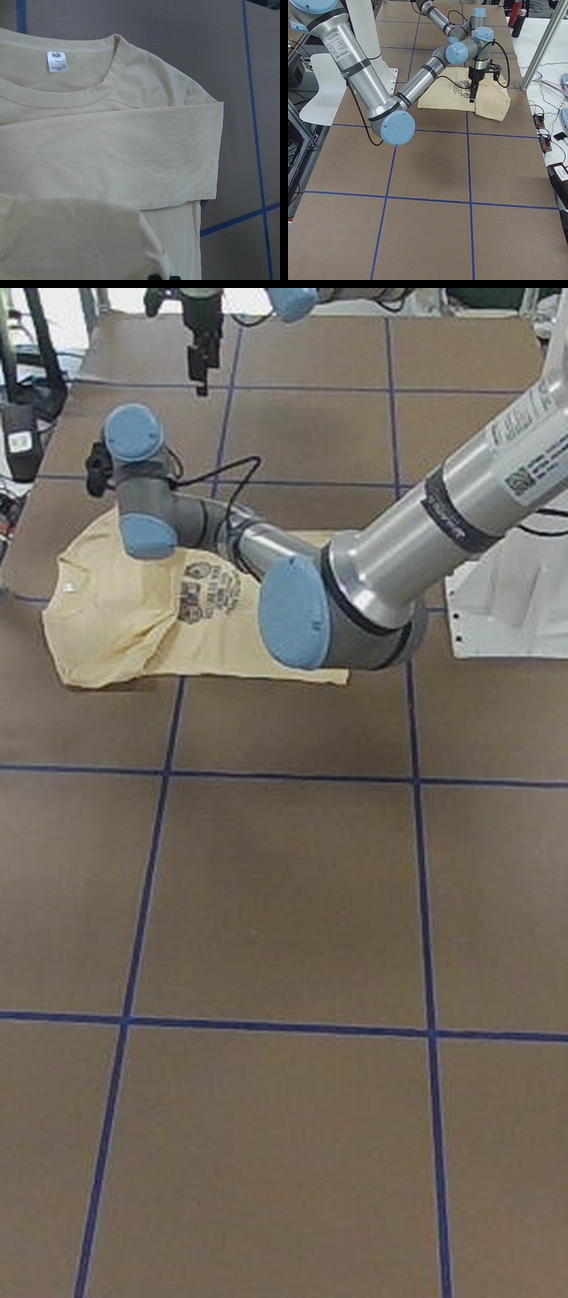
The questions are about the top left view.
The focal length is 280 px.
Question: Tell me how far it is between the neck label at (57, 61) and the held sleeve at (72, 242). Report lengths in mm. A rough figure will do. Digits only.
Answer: 201

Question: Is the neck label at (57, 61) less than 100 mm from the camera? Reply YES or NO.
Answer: NO

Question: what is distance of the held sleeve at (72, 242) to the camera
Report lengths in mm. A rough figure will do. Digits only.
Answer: 229

